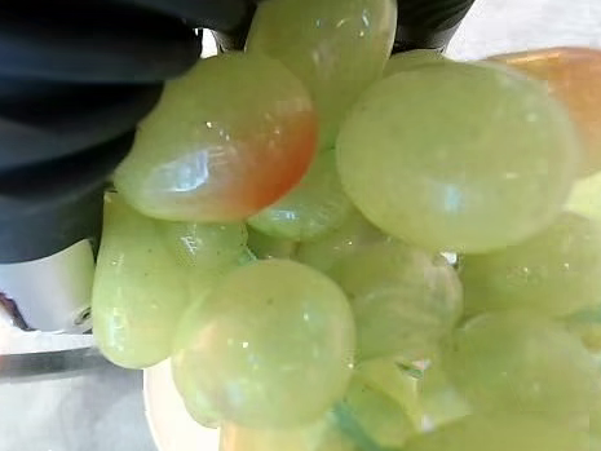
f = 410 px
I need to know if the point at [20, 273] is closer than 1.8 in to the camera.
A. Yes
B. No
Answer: B
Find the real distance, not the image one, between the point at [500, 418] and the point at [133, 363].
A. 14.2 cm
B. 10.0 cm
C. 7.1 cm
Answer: C
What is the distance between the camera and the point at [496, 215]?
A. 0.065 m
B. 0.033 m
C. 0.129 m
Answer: A
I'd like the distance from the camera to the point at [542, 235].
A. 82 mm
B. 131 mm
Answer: A
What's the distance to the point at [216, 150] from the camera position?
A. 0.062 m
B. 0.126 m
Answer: A
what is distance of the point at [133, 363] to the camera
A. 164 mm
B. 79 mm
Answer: B
